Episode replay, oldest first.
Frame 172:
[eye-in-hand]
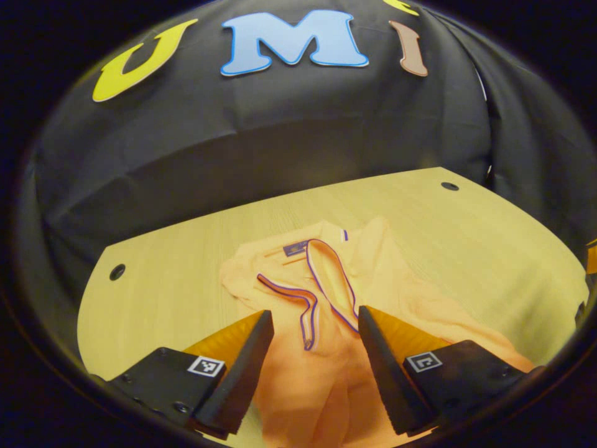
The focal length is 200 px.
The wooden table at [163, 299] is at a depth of 250 millimeters.
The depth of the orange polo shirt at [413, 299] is 189 millimeters.
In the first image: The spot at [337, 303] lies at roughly 205 millimeters from the camera.
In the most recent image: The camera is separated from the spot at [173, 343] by 175 millimeters.
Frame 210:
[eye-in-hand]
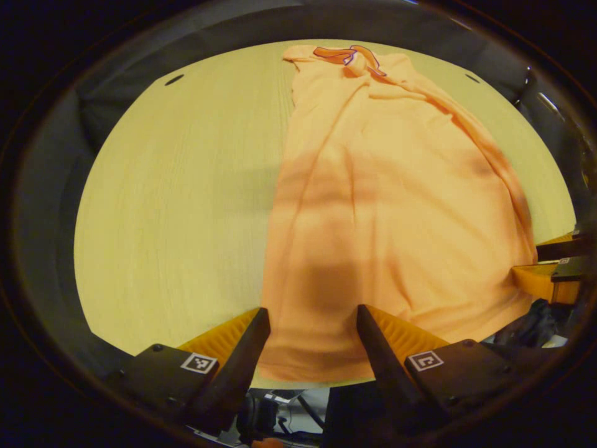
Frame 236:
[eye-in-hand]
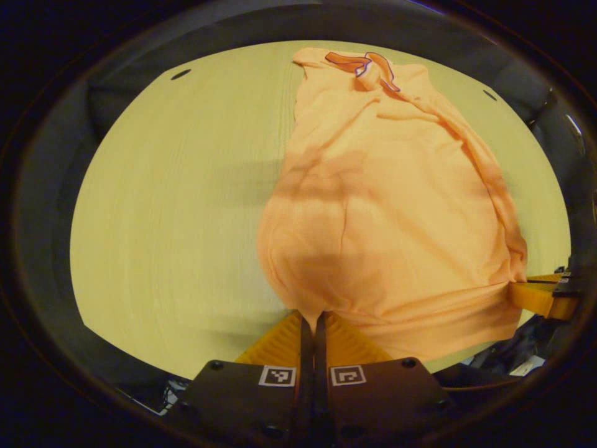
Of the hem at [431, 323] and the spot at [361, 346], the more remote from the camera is the hem at [431, 323].
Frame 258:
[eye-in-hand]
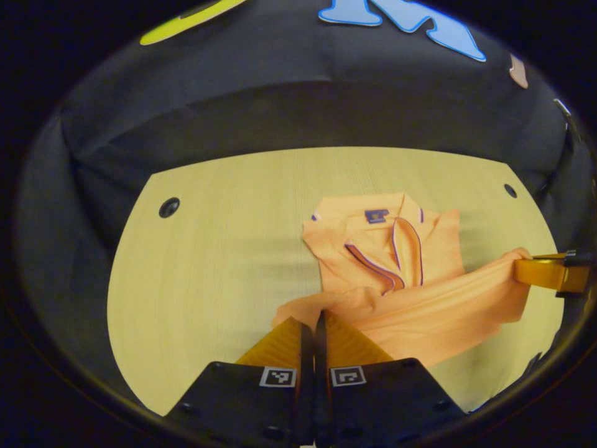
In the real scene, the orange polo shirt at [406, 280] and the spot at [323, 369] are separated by 236 millimeters, point to point.
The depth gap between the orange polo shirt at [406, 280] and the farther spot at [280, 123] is 169 millimeters.
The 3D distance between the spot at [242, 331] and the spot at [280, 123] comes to 485 millimeters.
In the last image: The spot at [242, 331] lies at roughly 243 millimeters from the camera.
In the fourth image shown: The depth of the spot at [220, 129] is 422 millimeters.
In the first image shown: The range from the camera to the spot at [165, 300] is 249 millimeters.
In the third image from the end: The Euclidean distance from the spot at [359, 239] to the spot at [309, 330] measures 95 millimeters.
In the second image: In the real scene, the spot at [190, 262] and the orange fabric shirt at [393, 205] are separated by 196 millimeters, point to point.
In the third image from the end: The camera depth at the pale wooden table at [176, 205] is 183 millimeters.
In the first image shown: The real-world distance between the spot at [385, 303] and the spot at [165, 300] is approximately 326 millimeters.
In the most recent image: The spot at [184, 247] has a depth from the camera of 350 millimeters.
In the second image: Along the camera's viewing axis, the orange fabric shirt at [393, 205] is 162 millimeters out.
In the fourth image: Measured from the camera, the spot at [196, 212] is 403 millimeters away.
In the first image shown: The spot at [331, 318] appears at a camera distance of 187 millimeters.
